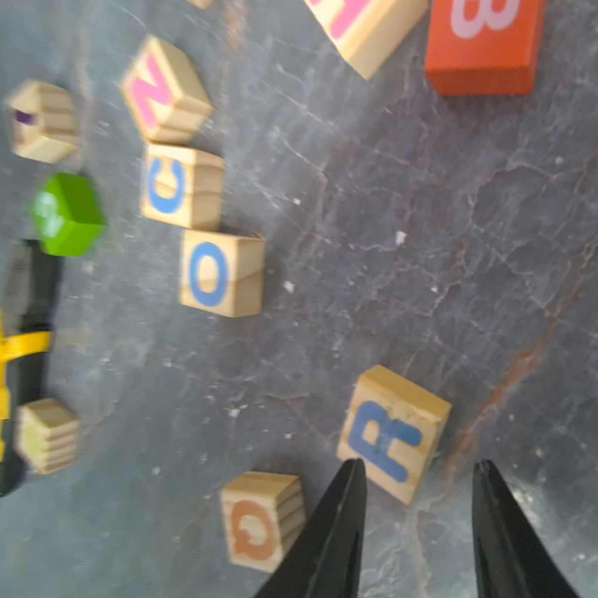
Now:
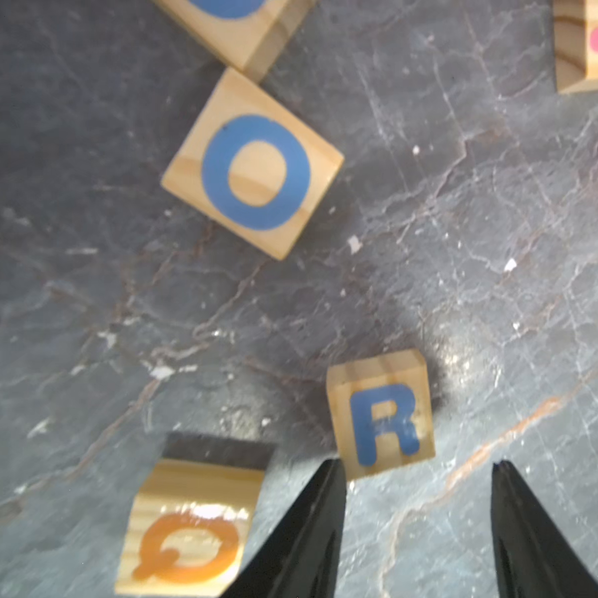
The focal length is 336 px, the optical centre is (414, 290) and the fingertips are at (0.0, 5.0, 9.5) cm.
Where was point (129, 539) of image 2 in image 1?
[226, 522]
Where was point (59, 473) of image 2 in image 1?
[216, 485]
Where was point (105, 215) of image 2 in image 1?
[193, 332]
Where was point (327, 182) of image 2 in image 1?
[248, 257]
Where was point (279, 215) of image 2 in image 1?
[222, 291]
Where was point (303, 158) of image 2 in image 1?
[221, 252]
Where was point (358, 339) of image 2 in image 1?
[316, 354]
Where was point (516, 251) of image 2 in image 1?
[399, 222]
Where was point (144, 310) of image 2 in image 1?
[218, 377]
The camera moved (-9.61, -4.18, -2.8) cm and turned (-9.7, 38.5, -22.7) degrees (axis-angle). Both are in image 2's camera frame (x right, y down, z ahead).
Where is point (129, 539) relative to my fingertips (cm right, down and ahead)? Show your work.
Match in image 1: (226, 522)
Lens distortion: small
With the camera's turn undone = (226, 522) rotated by (9.7, -38.5, 22.7) degrees = (-553, 431)
Shift in x = -553 - 129 = -682 px
Pixels from centre = -553 - 414 = -967 px
Depth = (focal length · move right - pixels from centre · move ahead) / shift = (336 · (-9.61) - (-967) · (-2.8)) / (-682) = (-3228.96 - 2707.6) / (-682) = -5936.56 / (-682) = 8.7 cm
Right of the camera ≈ -7.4 cm
Down from the camera ≈ 6.1 cm
Offset = (right, down, depth) - fingertips = (-7.4, 6.1, 8.7) - (0.0, 5.0, 9.5) = (-7.4, 1.1, -0.8) cm
Between the fingers? no
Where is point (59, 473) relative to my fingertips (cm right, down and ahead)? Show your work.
Match in image 1: (216, 485)
Lens distortion: small
With the camera's turn undone = (216, 485) rotated by (9.7, -38.5, 22.7) degrees = (-584, 350)
Shift in x = -584 - 59 = -643 px
Pixels from centre = -584 - 414 = -998 px
Depth = (focal length · move right - pixels from centre · move ahead) / shift = (336 · (-9.61) - (-998) · (-2.8)) / (-643) = (-3228.96 - 2794.4) / (-643) = -6023.36 / (-643) = 9.4 cm
Right of the camera ≈ -9.9 cm
Down from the camera ≈ 4.8 cm
Offset = (right, down, depth) - fingertips = (-9.9, 4.8, 9.4) - (0.0, 5.0, 9.5) = (-9.9, -0.2, -0.1) cm
Between the fingers? no
